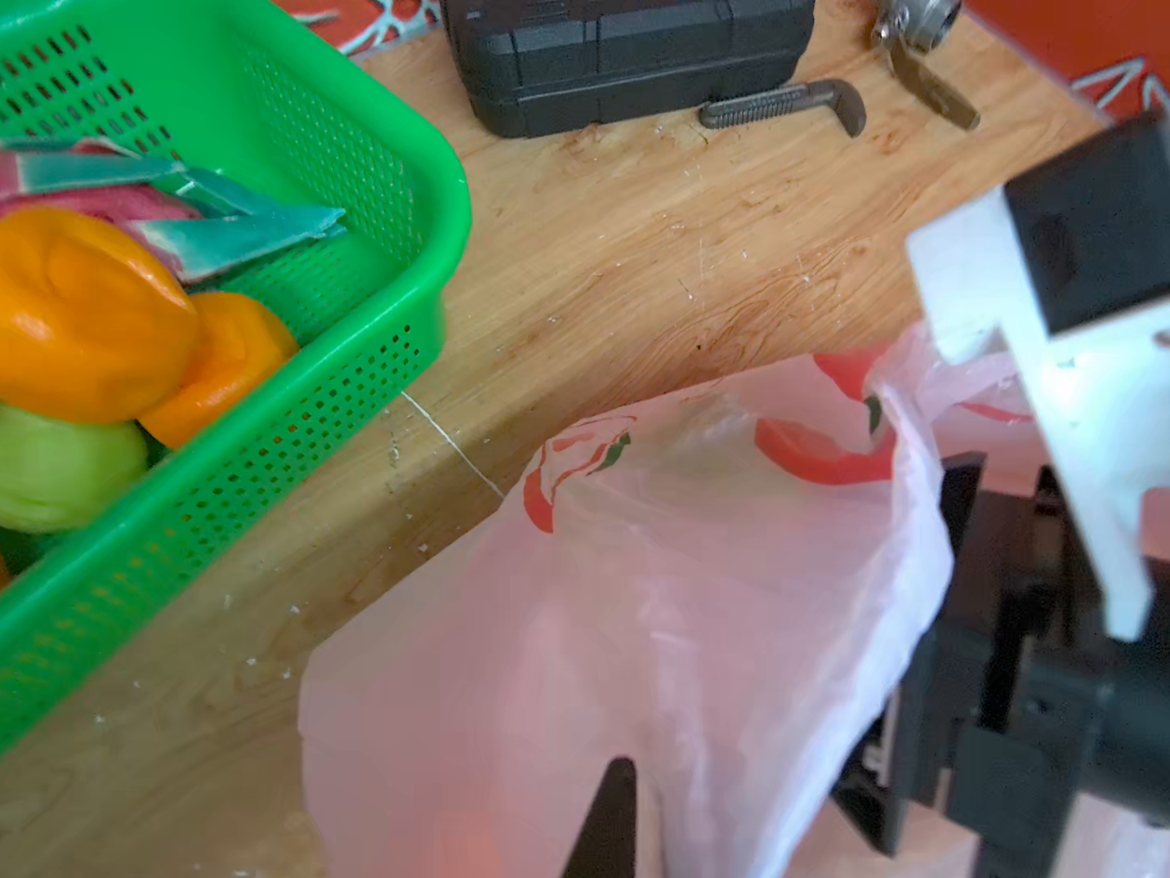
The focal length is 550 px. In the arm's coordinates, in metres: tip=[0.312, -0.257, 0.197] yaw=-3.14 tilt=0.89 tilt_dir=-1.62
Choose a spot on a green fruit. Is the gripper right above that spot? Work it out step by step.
Green fruit: at (31, 472)
Spot straight below the gripper: (658, 789)
Gap right in the picture ≈ -0.257 m
Gap up in the picture ≈ 0.104 m
Picture right, in the arm's axes = (cos(yaw), sin(yaw)) = (cos(-3.14), sin(-3.14)) = (-1.000, -0.002)
Picture up, in the arm's axes = (-sin(yaw), cos(yaw)) = (0.002, -1.000)
Move = gap right × picture right + gap up × picture up = -0.257 × (-1.000, -0.002) + 0.104 × (0.002, -1.000) = (0.257, -0.103) m
New position = tip + move = (0.312, -0.257) + (0.257, -0.103) = (0.569, -0.360) m
Distance to move = √(0.257² + (-0.103)²) = 0.277 m
Lined up (within 0.02 m)? 0.277 ≥ 0.02, so no
